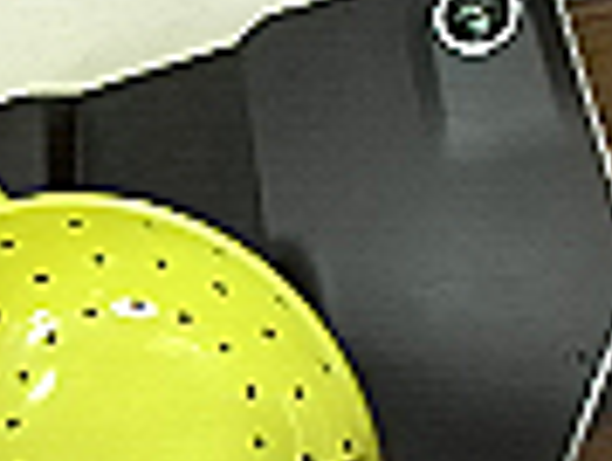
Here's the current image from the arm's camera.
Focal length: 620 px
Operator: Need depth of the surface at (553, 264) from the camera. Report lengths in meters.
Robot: 0.396
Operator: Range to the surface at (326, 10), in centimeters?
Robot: 46.7
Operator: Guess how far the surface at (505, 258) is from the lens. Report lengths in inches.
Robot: 15.9
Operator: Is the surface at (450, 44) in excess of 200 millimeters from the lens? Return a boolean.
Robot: True
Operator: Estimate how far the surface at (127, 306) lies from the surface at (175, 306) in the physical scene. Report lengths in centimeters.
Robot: 1.1
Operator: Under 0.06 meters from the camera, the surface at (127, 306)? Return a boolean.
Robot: False
